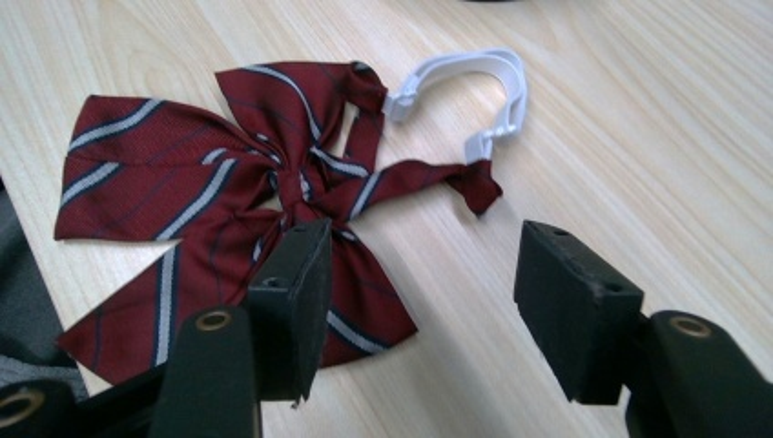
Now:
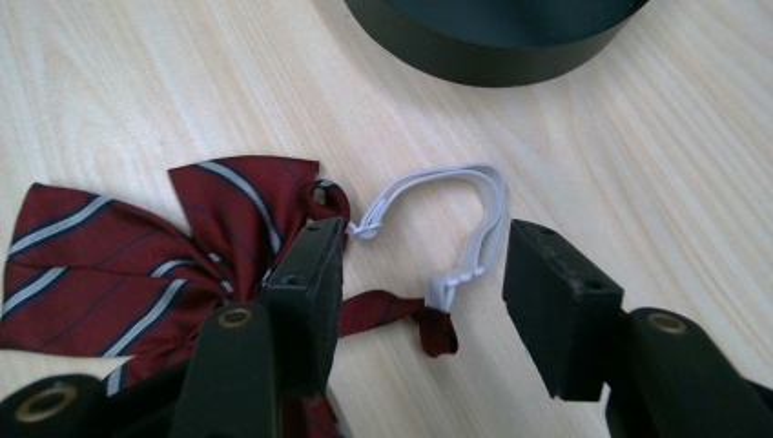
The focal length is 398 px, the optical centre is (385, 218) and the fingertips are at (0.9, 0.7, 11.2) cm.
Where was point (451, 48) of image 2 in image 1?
out of view
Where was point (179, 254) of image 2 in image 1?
[228, 141]
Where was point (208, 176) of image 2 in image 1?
[254, 75]
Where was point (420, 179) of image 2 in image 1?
[444, 62]
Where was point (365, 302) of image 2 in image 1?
[401, 170]
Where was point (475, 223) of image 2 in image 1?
[499, 106]
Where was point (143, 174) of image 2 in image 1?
[191, 83]
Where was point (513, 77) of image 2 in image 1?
out of view
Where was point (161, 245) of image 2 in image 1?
[210, 135]
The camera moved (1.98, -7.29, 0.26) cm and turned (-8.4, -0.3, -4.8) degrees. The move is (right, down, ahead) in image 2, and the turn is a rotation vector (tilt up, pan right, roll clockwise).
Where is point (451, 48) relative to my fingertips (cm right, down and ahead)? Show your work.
Same point in image 1: out of view, so can't triangulate
Depth: about 15.3 cm
Right of the camera = (x - centre x) * depth / focal length = (451 - 385) * 15.3 / 398 = 2.5 cm
Down from the camera = (y - centre y) * depth / focal length = (48 - 218) * 15.3 / 398 = -6.5 cm
From the fingertips = (right, down, depth) - fingertips = (2.5, -6.5, 15.3) - (0.9, 0.7, 11.2) = (1.6, -7.2, 4.1) cm
Between the fingers? no
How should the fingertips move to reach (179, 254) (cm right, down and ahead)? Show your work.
Same point in image 1: (228, 141)
Lens distortion: small
With the camera's turn undone = (228, 141) rotated by (8.4, 0.3, 4.8) degrees = (233, 65)
Disparity in y = 65 - 254 = -189 px
Pixels from centre = 65 - 218 = -153 px
Depth = (focal length * move down - pixels from centre * move ahead) / disparity = (398 * (-7.29) - (-153) * 0.26) / (-189) = (-2901.42 - (-39.78)) / (-189) = -2861.64 / (-189) = 15.1 cm
Right of the camera = (x - centre x) * depth / focal length = (179 - 385) * 15.1 / 398 = -7.8 cm
Down from the camera = (y - centre y) * depth / focal length = (254 - 218) * 15.1 / 398 = 1.4 cm
From the fingertips = (right, down, depth) - fingertips = (-7.8, 1.4, 15.1) - (0.9, 0.7, 11.2) = (-8.7, 0.7, 3.9) cm
Between the fingers? no
